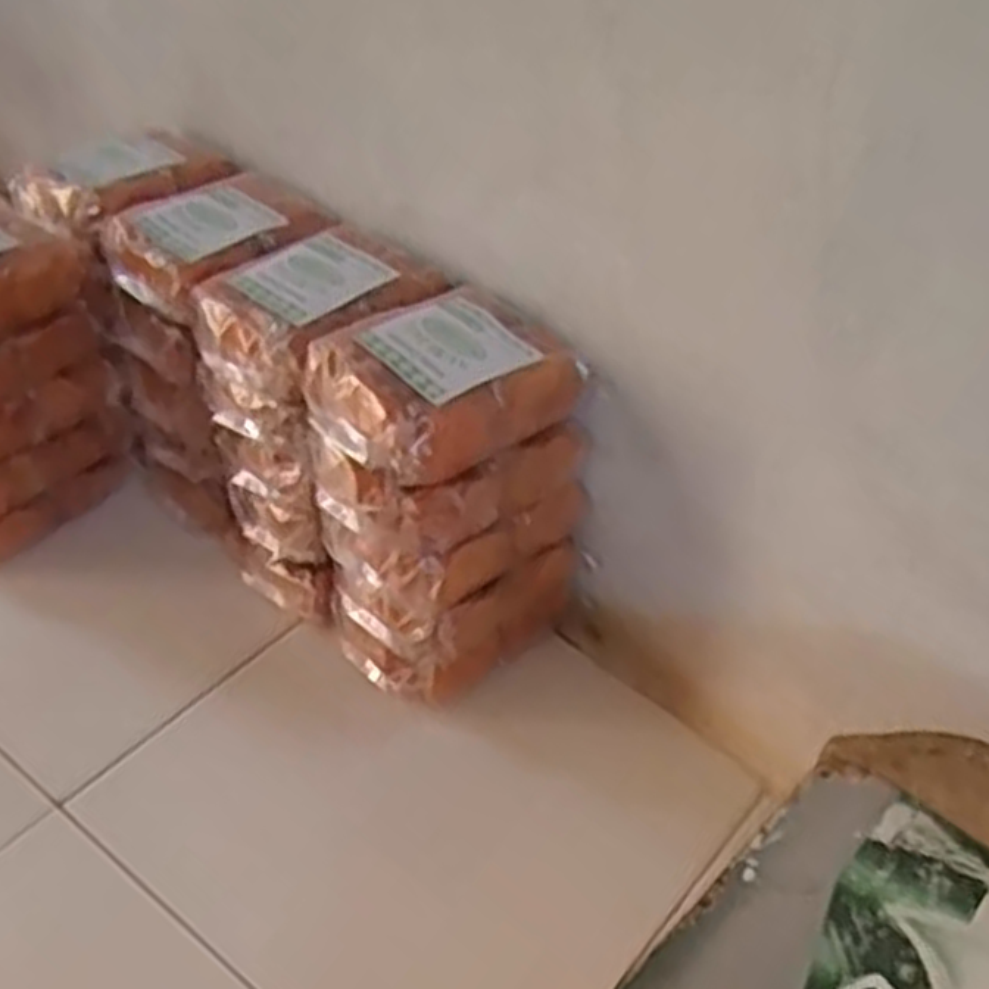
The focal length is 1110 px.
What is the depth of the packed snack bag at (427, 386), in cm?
79.6
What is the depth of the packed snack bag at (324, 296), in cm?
86.8
